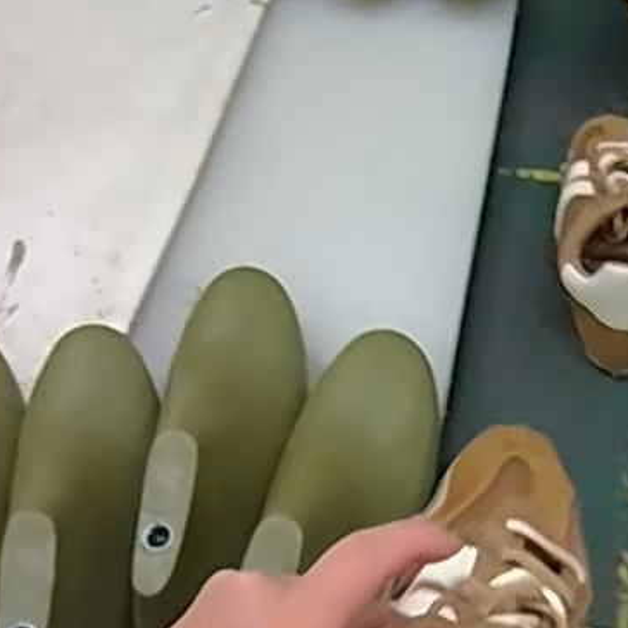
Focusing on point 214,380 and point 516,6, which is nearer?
point 214,380

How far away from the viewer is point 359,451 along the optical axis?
1.985ft

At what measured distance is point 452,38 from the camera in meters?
0.93

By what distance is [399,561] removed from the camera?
313 mm

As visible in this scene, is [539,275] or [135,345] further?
[539,275]

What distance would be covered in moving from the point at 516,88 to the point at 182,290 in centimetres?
39.3

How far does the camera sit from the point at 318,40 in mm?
926

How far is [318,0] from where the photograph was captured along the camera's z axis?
95.5cm

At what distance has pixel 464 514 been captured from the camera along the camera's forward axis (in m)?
0.41

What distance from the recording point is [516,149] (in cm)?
87.0

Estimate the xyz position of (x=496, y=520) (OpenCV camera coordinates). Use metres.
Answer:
(0.074, 0.084, 0.405)

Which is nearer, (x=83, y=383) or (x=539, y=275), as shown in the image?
(x=83, y=383)

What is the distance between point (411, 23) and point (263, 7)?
0.15 metres

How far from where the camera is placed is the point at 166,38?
949 mm

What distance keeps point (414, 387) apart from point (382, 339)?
0.04 m

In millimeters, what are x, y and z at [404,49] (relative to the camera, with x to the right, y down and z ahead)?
(85, -250, 922)

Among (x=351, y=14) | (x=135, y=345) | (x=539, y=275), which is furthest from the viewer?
(x=351, y=14)

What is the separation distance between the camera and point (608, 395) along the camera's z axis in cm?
69.9

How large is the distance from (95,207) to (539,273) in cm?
35.6

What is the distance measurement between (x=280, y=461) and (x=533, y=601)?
0.769ft

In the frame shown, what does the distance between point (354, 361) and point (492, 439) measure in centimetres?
18.8

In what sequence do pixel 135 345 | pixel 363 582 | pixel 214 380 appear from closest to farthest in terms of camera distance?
1. pixel 363 582
2. pixel 214 380
3. pixel 135 345

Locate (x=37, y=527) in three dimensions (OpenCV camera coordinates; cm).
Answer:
(-14.0, 10.8, 50.5)
